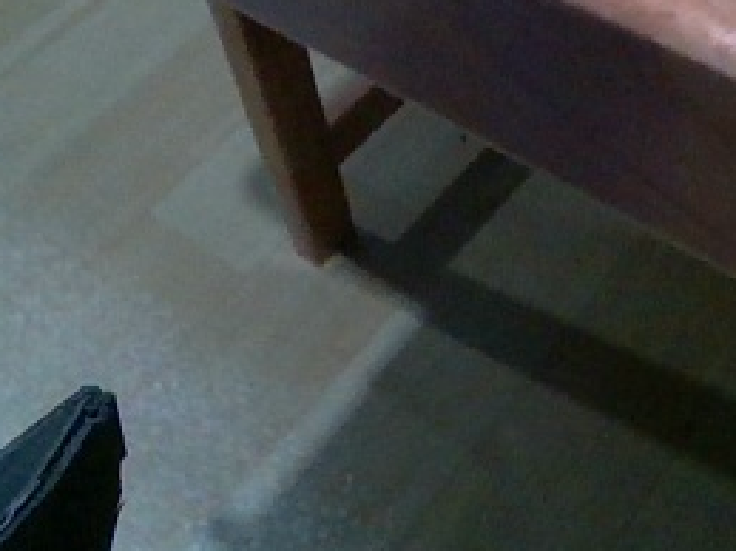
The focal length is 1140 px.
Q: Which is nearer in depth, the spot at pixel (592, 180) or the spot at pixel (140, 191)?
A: spot at pixel (592, 180)
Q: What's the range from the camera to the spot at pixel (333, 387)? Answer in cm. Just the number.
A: 91
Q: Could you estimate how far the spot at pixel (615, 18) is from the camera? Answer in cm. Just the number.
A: 14
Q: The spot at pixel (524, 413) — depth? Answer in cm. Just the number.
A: 88
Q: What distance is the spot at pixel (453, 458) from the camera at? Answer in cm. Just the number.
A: 87
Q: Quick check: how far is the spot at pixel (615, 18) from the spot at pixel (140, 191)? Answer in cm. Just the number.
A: 93
